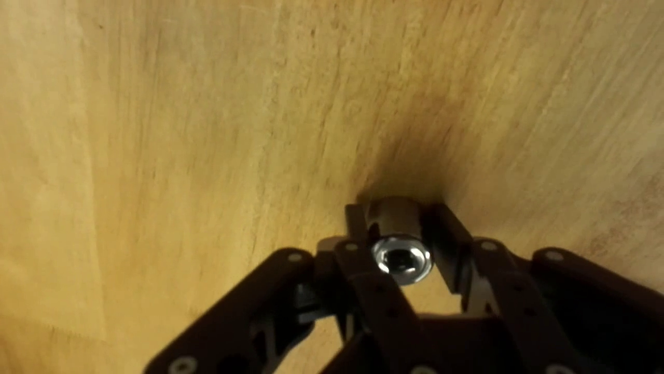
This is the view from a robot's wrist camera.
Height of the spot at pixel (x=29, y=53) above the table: 0.000 m
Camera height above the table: 0.146 m
